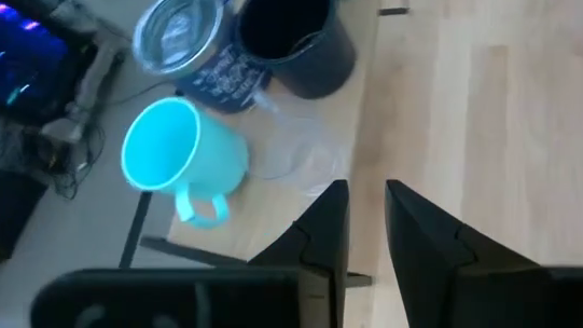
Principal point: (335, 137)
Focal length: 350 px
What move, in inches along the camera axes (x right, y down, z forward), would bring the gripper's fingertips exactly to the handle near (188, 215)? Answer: -5.3, 1.8, 7.1
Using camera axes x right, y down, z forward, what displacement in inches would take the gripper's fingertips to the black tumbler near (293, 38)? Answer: -2.2, -5.0, 10.5
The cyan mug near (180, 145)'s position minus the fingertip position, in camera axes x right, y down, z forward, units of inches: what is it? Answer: -6.7, -0.4, 9.8
